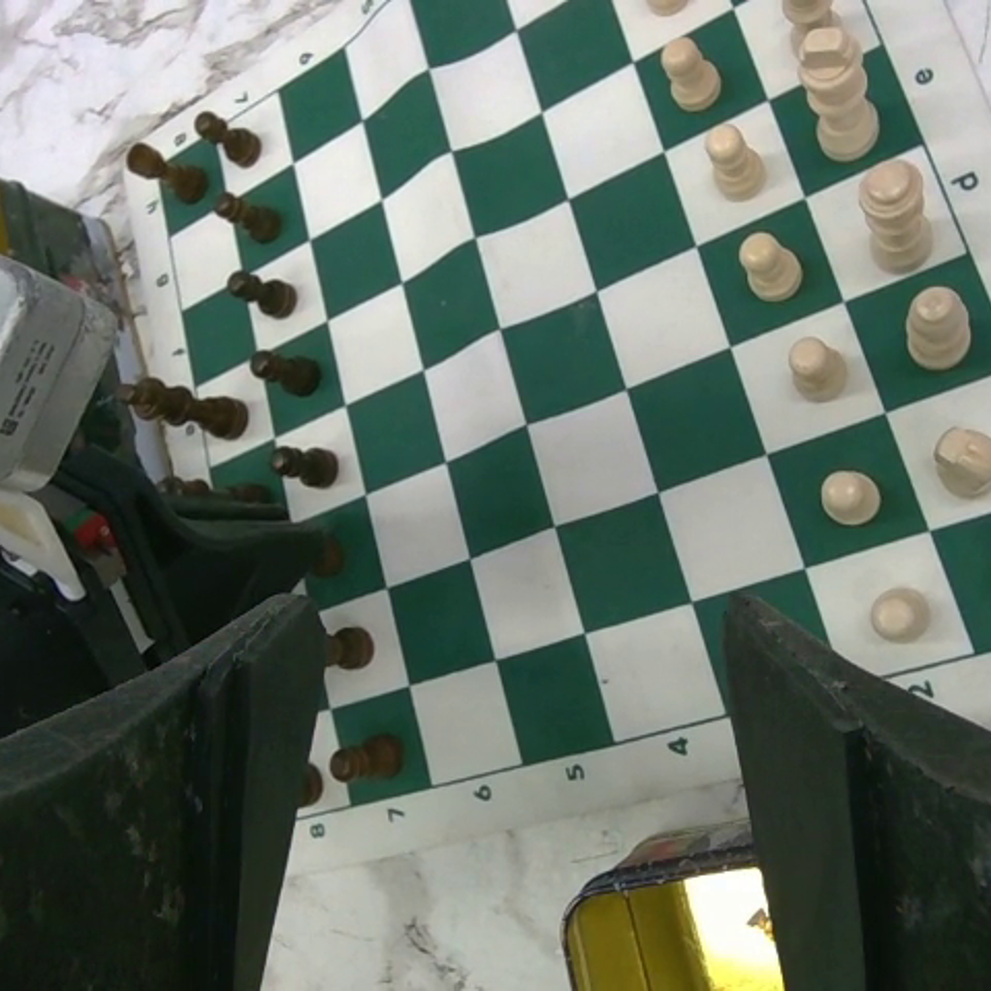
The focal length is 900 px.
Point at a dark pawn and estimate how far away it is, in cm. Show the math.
Location: (279, 370)
Edge pixels: (251, 367), (318, 380)
Size in the image = √((318 - 251)² + (380 - 367)²) = 68 px
Real size ≈ 2.6 cm
Depth = focal length × real size / size in the image = 900 × 2.6 / 68 = 34.4 cm
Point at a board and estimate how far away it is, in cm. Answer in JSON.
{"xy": [566, 424], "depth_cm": 31.0}
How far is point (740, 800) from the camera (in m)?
0.28
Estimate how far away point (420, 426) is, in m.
0.34
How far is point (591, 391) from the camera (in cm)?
30.7
